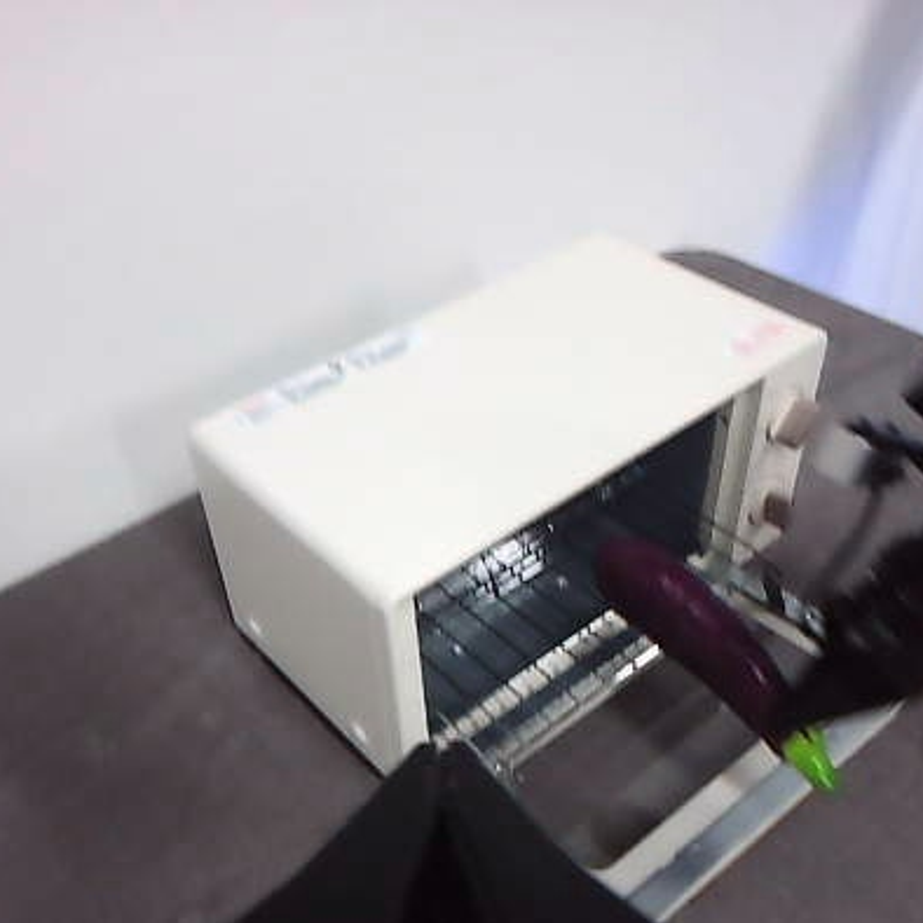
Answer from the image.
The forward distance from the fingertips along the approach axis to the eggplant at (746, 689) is 38 centimetres.
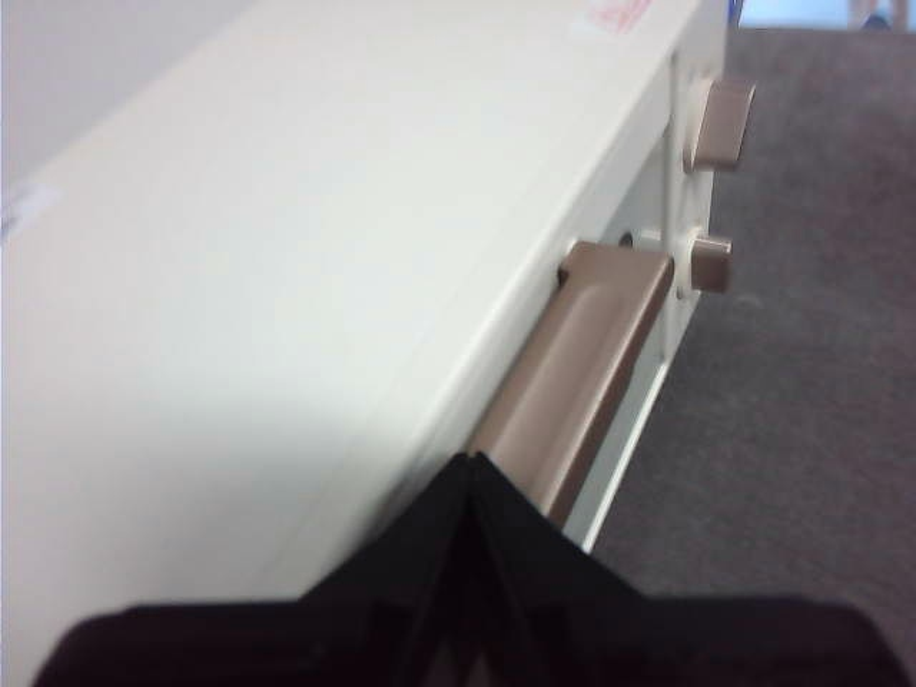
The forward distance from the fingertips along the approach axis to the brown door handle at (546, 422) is 3 centimetres.
